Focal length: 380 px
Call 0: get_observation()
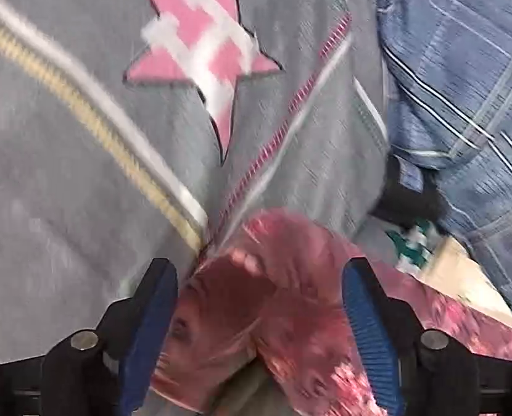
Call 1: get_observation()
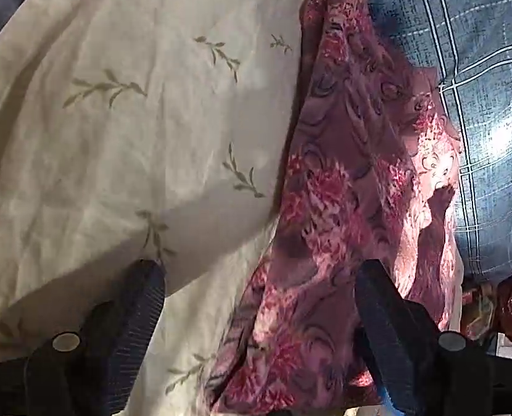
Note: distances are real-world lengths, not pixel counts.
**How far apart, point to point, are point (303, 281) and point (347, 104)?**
9.9 cm

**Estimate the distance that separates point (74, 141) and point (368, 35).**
22.1 cm

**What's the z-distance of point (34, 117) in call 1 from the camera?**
9.0 cm

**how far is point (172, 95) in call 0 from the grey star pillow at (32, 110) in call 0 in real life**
6.7 cm

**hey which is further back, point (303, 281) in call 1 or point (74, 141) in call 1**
Point (303, 281) in call 1

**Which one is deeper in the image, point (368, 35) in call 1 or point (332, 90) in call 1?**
Point (368, 35) in call 1

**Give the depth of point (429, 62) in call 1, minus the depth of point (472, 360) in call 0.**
24.0 cm

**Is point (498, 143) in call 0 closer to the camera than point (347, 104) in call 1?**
No

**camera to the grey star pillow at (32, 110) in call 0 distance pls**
13.5 cm

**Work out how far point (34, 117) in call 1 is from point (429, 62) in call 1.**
32.9 cm

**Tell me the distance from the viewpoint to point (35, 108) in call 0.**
13.6 cm

